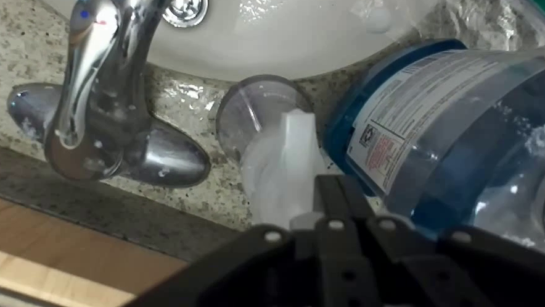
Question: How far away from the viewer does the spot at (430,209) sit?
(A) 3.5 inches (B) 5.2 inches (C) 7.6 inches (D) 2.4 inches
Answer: C

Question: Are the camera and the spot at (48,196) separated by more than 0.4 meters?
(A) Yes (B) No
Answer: B

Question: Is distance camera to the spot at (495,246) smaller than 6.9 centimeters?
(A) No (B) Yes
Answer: A

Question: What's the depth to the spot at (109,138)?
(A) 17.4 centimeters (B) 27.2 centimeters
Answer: B

